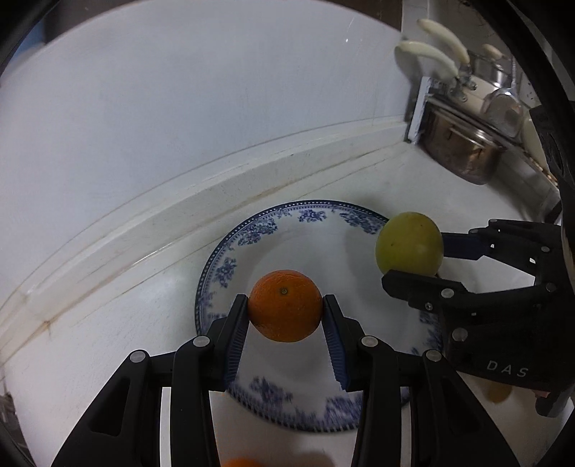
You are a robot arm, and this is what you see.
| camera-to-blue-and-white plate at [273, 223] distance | 22.1 centimeters. |
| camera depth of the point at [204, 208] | 22.2 centimeters. |
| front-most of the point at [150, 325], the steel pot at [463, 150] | The point at [150, 325]. |
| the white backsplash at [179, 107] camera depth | 14.8 centimeters. |
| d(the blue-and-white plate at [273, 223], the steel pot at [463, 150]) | 38.6 centimeters. |
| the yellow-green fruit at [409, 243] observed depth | 11.3 centimeters. |
